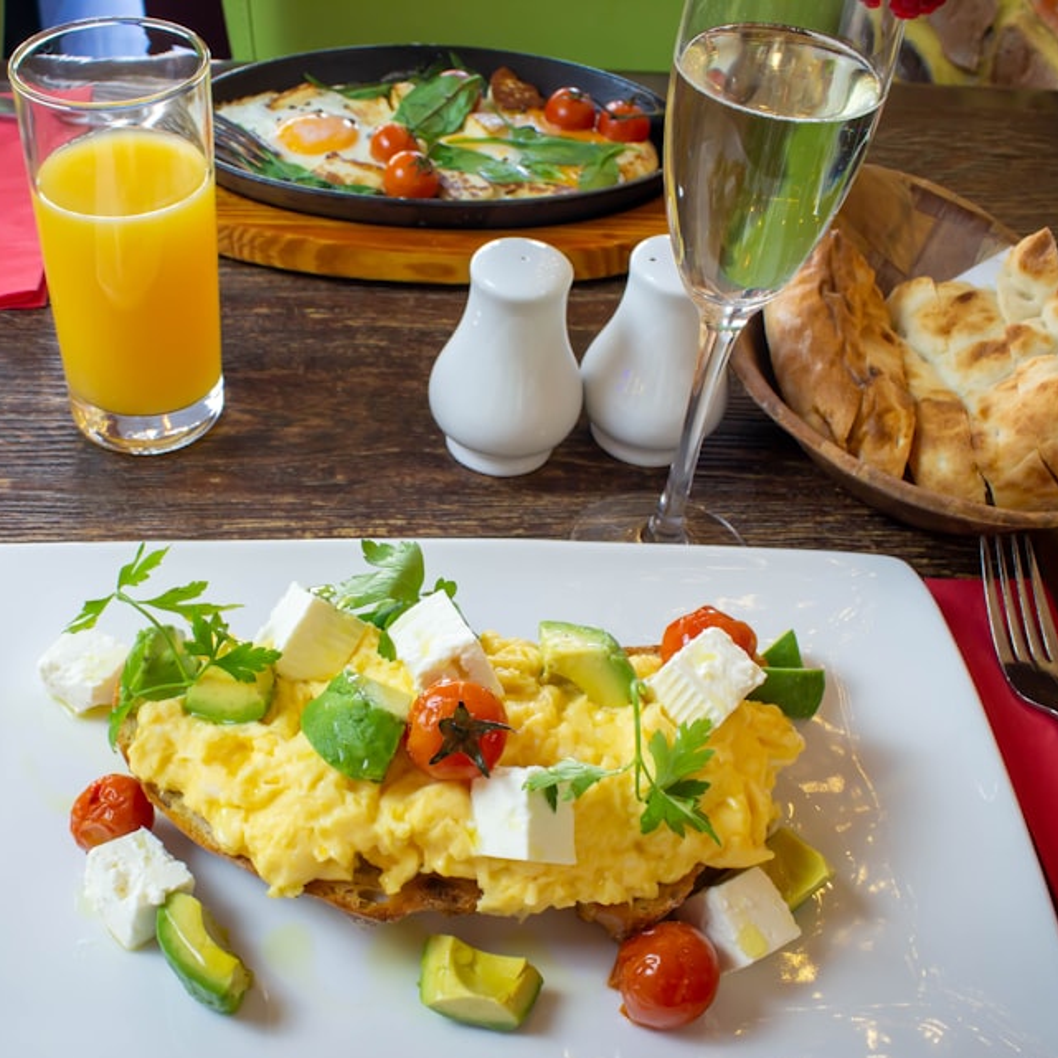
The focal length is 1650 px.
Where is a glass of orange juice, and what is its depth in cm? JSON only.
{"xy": [126, 223], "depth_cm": 50.5}
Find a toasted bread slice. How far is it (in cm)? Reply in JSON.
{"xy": [416, 888], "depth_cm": 41.0}
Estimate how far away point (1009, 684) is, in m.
0.478
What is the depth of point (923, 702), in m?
0.460
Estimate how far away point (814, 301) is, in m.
0.528
